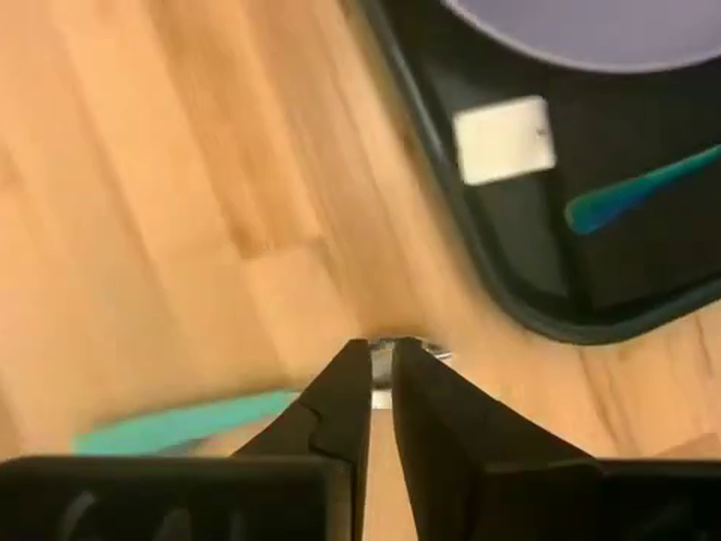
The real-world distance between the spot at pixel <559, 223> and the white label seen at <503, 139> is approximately 5.2 centimetres.
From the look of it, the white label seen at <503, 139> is 24.5 centimetres from the camera.
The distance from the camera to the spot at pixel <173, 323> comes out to 24.6 centimetres.
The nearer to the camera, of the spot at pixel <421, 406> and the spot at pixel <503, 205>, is the spot at pixel <421, 406>.
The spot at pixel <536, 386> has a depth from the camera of 27.3 centimetres.
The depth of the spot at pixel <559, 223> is 25.6 centimetres.
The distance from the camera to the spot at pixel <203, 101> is 24.0 centimetres.
